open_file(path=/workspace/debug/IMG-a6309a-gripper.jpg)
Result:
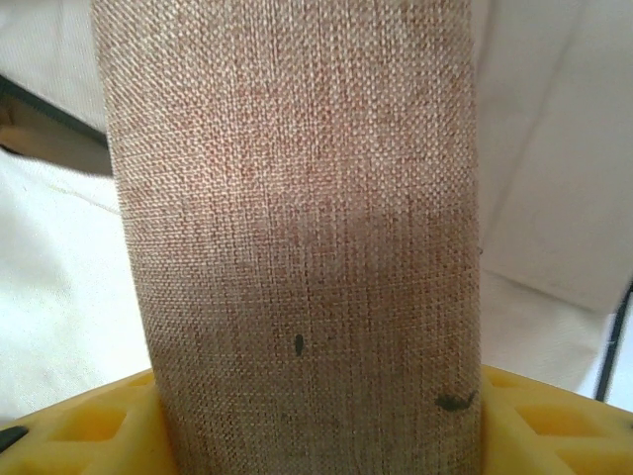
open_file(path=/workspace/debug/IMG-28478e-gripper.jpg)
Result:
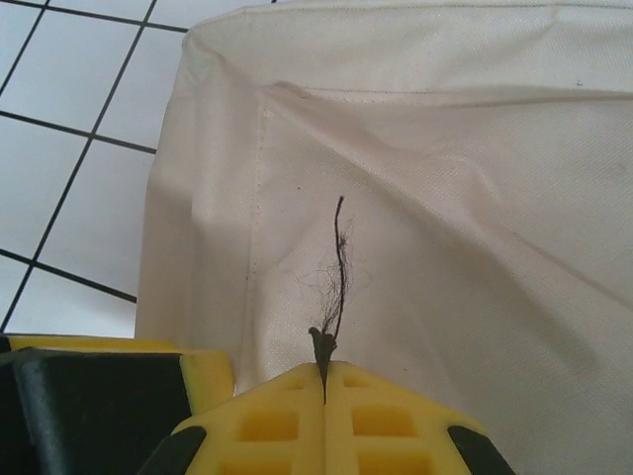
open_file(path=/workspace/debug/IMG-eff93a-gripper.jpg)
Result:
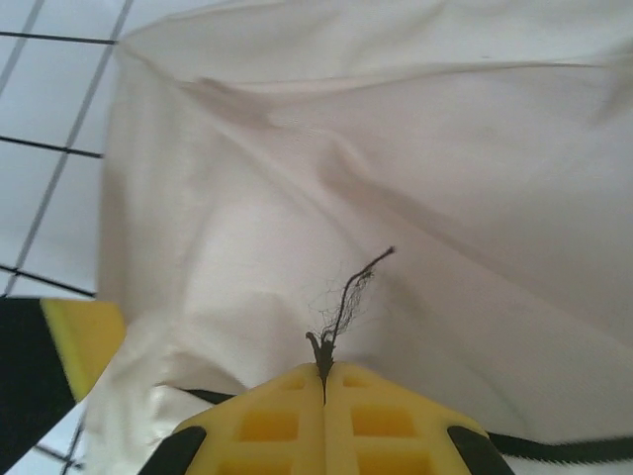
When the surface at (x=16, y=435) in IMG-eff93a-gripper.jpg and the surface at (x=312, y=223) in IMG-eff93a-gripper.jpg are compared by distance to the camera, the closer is the surface at (x=16, y=435) in IMG-eff93a-gripper.jpg.
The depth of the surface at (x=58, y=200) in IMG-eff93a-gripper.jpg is 29.7cm.
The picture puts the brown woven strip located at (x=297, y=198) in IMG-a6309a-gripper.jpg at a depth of 6.2cm.
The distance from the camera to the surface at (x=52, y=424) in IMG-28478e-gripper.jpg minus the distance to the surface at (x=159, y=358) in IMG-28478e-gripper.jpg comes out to -2.1cm.
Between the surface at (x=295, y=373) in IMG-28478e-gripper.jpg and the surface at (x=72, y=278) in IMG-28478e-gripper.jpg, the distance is 24.0cm.
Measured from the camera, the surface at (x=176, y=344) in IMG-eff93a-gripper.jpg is 21.6cm away.
